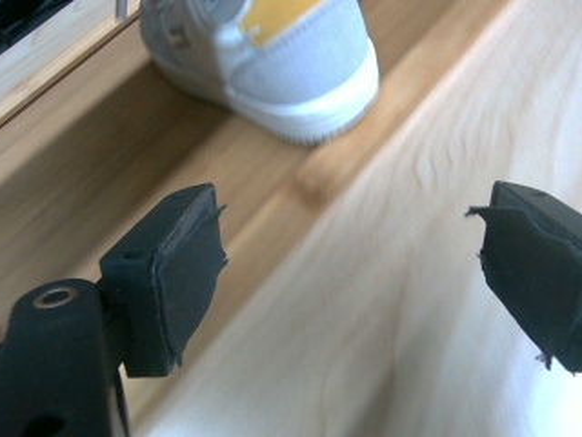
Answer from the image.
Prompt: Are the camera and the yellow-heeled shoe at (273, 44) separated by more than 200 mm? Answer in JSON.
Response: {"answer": false}

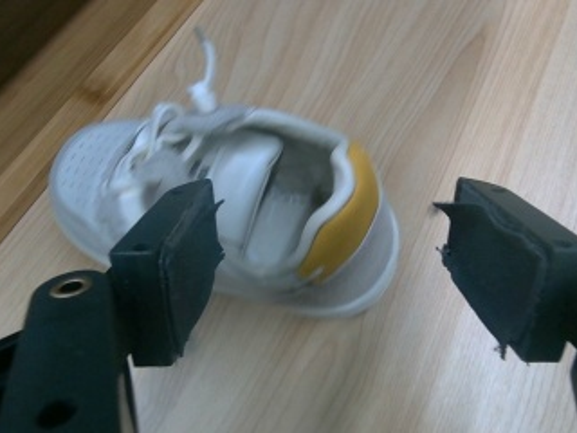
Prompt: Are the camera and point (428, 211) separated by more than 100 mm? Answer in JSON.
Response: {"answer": true}

